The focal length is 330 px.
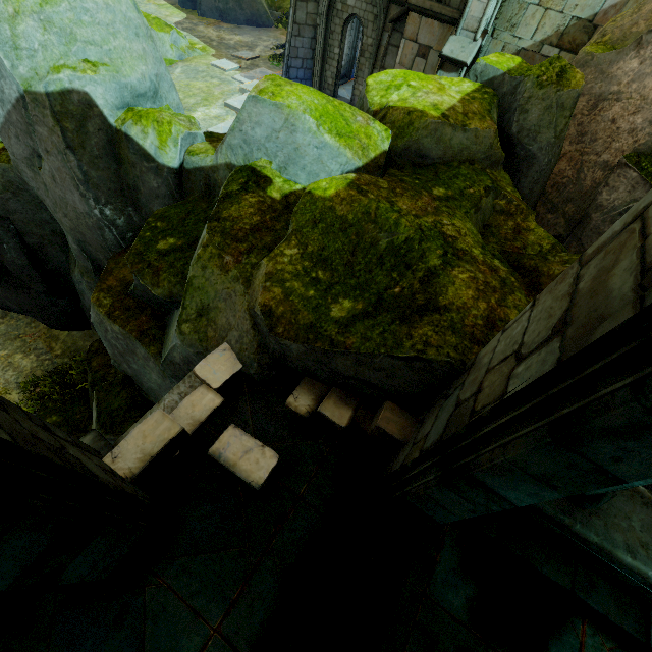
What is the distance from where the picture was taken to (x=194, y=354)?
3.95m

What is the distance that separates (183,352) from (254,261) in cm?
148

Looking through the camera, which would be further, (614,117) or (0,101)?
(614,117)

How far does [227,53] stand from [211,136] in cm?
1594

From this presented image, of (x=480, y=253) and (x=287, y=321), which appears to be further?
(x=480, y=253)

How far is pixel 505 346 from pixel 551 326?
50 centimetres

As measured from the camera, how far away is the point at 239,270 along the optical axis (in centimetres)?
374

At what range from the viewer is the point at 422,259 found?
11.4 ft

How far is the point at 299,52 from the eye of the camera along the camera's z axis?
1350 centimetres

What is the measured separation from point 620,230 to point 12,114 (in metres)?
7.37

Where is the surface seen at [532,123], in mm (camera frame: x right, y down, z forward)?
(3864, -3787, 6105)

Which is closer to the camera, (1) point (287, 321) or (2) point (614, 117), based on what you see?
(1) point (287, 321)

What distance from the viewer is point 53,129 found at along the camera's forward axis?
4.53 m

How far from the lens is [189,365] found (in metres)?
4.25

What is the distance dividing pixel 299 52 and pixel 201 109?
474cm

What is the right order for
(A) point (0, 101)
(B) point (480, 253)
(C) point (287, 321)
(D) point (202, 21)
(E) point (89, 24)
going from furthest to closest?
(D) point (202, 21) > (A) point (0, 101) > (E) point (89, 24) > (B) point (480, 253) > (C) point (287, 321)

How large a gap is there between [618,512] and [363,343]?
2.34 m

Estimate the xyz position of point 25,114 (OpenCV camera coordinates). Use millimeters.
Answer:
(-4303, -3032, 4676)

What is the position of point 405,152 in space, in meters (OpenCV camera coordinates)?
(1.33, -2.89, 5.42)

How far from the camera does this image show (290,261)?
142 inches

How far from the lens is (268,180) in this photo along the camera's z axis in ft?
15.1

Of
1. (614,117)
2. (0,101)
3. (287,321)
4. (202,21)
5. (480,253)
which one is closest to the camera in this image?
(287,321)

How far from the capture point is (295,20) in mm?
12680
